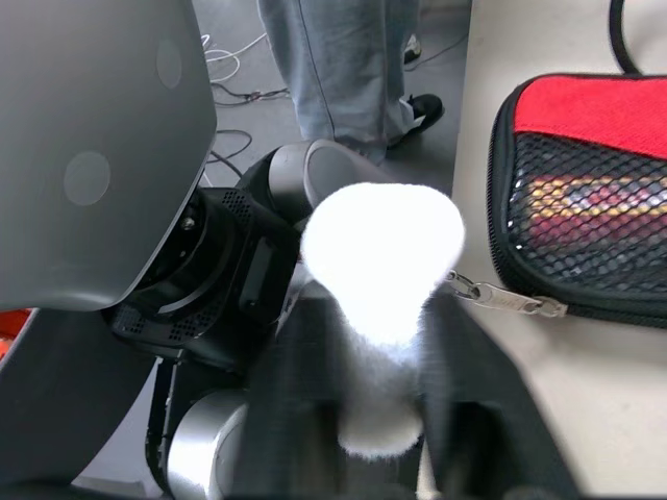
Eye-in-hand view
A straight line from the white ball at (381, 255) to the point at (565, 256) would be 122 millimeters long.
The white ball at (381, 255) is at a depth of 76 millimeters.
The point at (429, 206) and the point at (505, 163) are 127 millimeters apart.
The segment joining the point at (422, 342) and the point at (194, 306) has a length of 215 millimeters.
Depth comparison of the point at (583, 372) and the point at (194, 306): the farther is the point at (194, 306).
